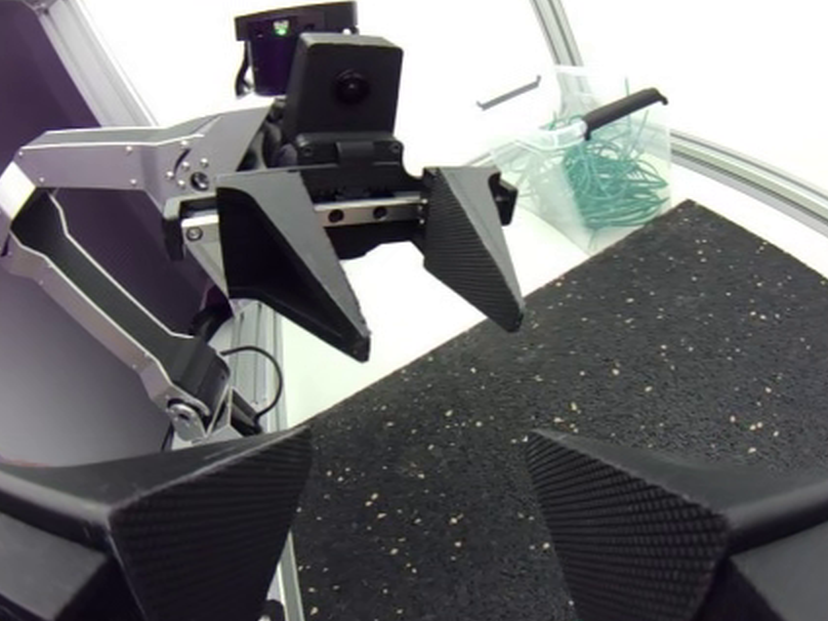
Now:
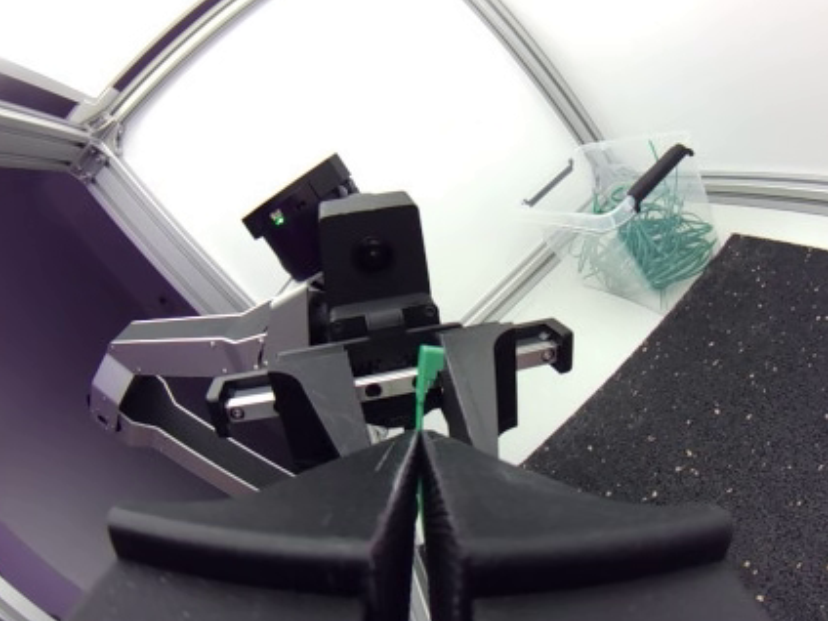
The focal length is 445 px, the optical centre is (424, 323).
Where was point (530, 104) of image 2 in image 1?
[516, 13]
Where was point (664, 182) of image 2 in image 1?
[627, 123]
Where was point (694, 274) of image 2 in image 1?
[633, 224]
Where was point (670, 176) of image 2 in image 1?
[635, 120]
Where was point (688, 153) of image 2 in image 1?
[661, 100]
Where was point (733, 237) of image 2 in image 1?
[686, 202]
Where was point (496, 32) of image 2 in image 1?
out of view
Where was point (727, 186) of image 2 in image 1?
[695, 152]
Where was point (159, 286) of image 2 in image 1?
hidden
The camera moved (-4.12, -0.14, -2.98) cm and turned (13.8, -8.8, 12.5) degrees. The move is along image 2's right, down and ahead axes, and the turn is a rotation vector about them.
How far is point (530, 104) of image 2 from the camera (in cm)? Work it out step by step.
In image 1: (516, 13)
Lens distortion: too large to triangulate
Depth: about 77.7 cm
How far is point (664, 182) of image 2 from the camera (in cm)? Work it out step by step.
In image 1: (627, 123)
Lens distortion: too large to triangulate
Depth: about 47.0 cm
